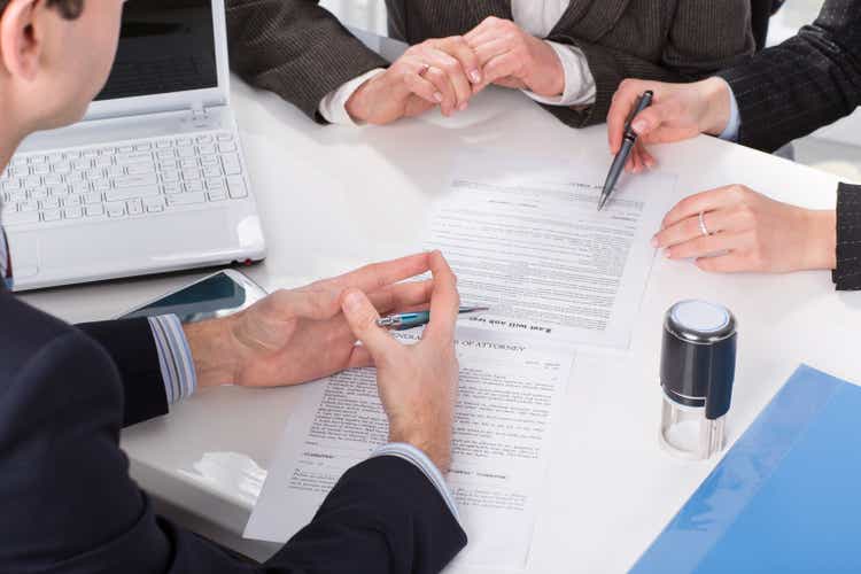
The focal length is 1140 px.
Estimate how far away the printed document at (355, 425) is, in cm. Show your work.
Edge pixels: (281, 435), (539, 493)
Actual span ≈ 25.8 cm
Span in the image = sqrt((539 - 281)^2 + (493 - 435)^2) = 264 px
Distance from the camera = focal length * actual span / span in the image = 1140 * 25.8 / 264 = 111.4 cm
